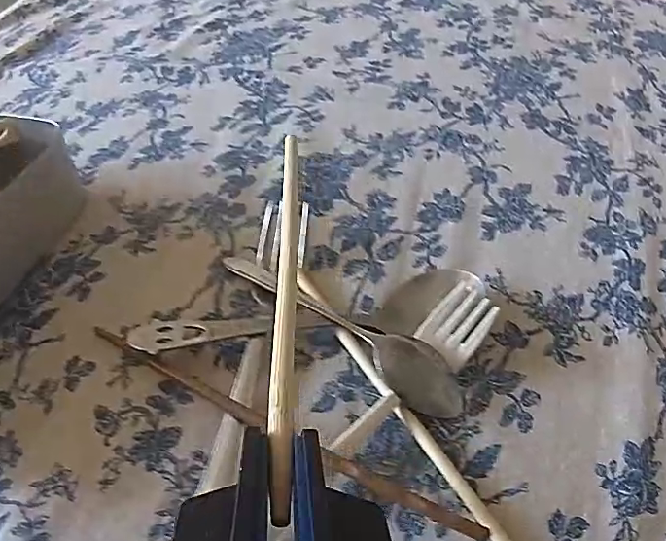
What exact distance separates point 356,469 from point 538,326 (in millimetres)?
111

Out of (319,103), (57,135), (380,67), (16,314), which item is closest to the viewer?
(16,314)

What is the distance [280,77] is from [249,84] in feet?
0.080

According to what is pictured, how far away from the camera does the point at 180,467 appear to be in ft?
0.763

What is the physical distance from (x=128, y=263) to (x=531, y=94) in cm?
30.5

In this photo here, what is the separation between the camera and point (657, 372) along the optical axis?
0.814 feet

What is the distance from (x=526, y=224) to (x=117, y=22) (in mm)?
487

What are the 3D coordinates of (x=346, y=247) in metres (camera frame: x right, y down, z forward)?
(0.007, -0.012, 0.316)

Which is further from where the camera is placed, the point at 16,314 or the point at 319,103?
the point at 319,103

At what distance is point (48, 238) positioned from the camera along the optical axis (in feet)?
1.074

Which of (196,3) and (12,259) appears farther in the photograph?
(196,3)

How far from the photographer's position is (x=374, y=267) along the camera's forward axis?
0.998 ft

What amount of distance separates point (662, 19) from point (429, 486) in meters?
0.558

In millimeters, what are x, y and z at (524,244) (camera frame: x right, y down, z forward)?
(102, -14, 309)

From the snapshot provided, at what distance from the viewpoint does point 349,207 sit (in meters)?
0.338

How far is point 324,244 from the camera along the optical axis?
12.52 inches

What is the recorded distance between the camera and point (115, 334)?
0.284m

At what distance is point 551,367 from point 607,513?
0.238 ft

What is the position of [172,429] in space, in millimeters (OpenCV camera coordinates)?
(-69, 68, 245)

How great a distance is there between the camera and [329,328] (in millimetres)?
278

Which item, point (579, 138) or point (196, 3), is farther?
point (196, 3)

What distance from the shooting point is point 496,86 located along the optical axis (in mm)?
423

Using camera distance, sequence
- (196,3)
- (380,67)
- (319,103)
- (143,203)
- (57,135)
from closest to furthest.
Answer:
(57,135) < (143,203) < (319,103) < (380,67) < (196,3)
